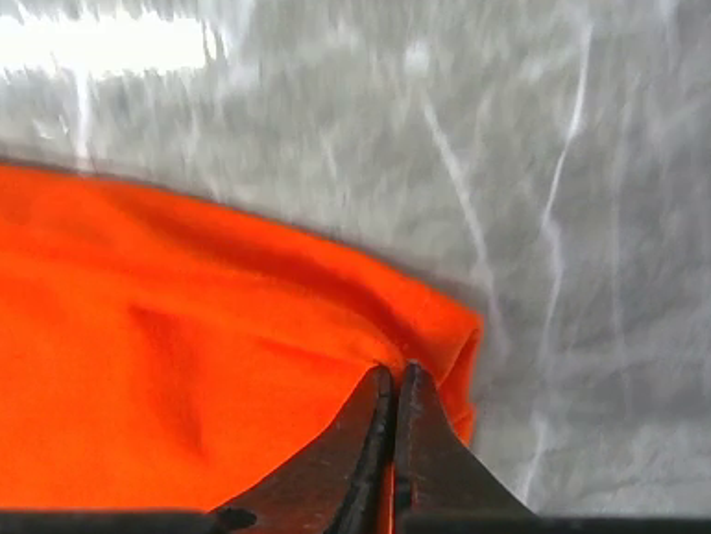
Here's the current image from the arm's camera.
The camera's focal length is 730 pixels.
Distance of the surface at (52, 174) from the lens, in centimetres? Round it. 15 cm
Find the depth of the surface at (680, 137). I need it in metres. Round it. 0.14 m
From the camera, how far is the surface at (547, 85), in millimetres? 137 mm
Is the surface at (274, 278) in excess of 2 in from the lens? yes
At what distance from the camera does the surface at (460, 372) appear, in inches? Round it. 6 in
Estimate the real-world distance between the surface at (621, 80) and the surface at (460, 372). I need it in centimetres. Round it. 7 cm
